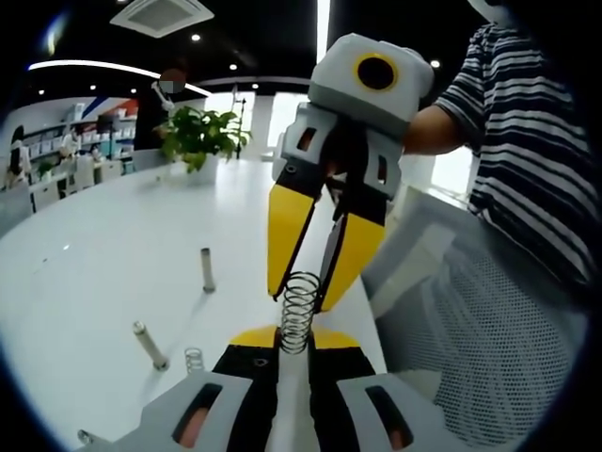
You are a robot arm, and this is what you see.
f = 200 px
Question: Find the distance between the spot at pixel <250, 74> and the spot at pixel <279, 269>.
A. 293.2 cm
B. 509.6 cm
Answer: B

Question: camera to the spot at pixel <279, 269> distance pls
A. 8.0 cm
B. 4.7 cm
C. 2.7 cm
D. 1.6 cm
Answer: A

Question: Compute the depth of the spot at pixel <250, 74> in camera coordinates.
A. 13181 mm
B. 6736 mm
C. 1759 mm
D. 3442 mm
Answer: D

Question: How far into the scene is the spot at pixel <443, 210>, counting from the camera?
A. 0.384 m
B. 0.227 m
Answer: B

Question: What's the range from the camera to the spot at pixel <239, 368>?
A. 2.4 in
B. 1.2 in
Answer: A

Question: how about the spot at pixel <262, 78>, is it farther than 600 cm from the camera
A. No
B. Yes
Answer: A

